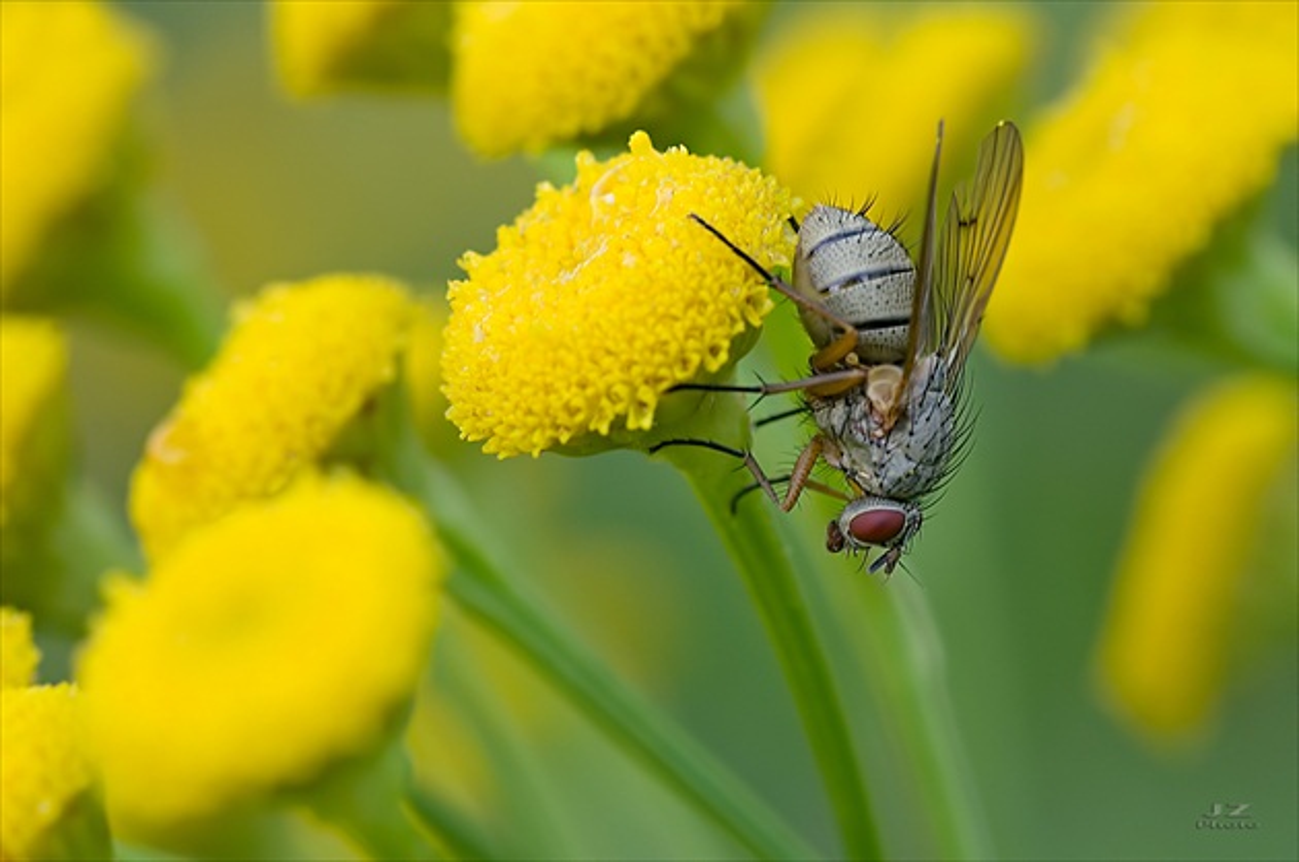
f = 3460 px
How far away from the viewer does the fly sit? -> 7.9 cm
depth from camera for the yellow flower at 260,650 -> 8.0 cm
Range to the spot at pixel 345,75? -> 9.1 cm
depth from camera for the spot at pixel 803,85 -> 10.8 cm
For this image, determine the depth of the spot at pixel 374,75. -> 9.1 cm
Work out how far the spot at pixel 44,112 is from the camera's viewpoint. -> 9.3 cm
